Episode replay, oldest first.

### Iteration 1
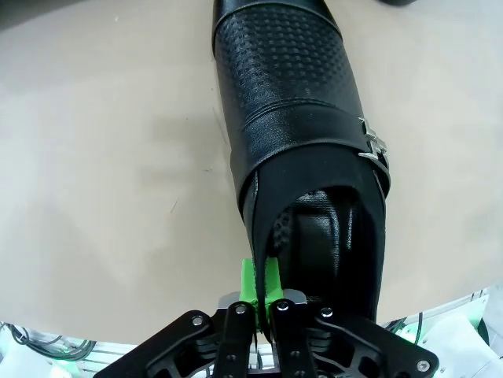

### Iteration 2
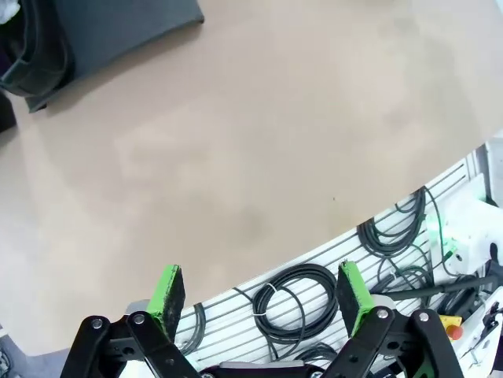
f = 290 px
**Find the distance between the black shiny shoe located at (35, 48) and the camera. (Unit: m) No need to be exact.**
0.16

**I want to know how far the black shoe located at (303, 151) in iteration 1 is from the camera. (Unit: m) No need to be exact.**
0.11

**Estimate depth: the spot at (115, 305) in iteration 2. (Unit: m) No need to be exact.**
0.34

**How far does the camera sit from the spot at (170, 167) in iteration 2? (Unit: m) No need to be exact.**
0.33

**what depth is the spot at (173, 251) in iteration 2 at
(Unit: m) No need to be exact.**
0.34

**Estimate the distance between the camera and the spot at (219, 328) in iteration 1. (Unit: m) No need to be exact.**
0.10

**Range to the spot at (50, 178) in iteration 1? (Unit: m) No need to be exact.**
0.19

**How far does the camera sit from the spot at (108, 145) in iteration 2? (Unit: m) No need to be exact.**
0.31

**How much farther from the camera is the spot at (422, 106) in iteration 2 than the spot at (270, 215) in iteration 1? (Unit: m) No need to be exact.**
0.25

